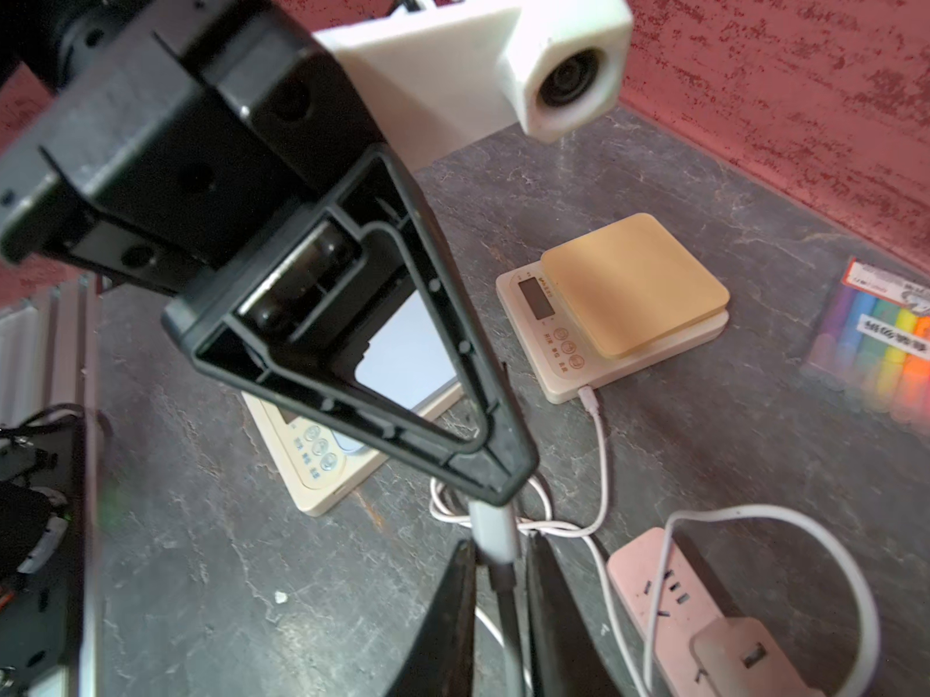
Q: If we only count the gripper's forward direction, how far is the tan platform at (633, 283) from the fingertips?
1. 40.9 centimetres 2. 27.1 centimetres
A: 2
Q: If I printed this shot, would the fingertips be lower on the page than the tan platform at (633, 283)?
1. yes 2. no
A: 1
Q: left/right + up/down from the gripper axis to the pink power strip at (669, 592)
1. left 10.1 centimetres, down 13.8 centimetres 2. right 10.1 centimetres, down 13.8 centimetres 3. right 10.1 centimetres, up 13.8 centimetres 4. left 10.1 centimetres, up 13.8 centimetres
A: 2
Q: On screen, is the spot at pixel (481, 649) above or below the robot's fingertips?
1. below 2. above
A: 1
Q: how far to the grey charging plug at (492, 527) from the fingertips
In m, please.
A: 0.011 metres.
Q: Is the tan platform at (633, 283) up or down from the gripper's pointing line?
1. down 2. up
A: 1
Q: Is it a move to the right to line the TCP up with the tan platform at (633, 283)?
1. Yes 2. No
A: 1
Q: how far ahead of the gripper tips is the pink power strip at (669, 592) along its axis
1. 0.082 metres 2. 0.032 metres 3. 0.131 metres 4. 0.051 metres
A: 1
